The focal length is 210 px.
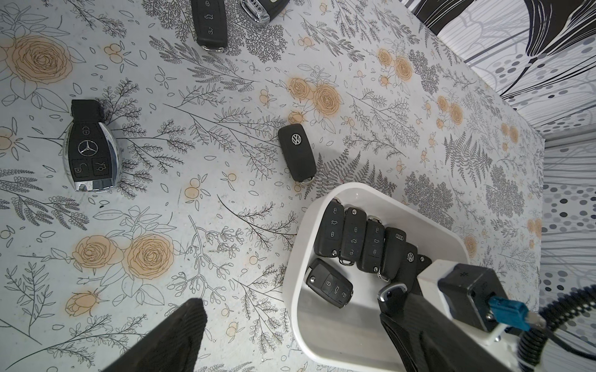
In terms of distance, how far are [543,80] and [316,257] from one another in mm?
636

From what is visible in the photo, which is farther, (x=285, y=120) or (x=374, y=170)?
(x=374, y=170)

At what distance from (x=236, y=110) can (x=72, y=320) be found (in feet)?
0.76

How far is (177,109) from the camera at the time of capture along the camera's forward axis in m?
0.22

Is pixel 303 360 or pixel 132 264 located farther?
pixel 303 360

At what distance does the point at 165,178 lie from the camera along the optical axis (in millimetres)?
209

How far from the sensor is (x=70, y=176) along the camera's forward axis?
0.581 ft

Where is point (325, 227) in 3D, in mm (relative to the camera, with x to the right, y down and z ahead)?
(29, 45, 254)

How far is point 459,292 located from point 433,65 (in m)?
0.40

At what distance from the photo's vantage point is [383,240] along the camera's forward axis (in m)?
0.29

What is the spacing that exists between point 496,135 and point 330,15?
0.44 m

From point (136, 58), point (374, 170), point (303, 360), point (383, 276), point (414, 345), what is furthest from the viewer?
point (374, 170)

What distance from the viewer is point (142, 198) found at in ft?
0.66

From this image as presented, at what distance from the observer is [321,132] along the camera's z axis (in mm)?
285

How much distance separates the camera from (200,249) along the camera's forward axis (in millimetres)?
216

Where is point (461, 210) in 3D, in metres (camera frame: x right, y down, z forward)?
(0.299, 0.041, 0.393)

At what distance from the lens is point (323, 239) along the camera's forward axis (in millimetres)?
251
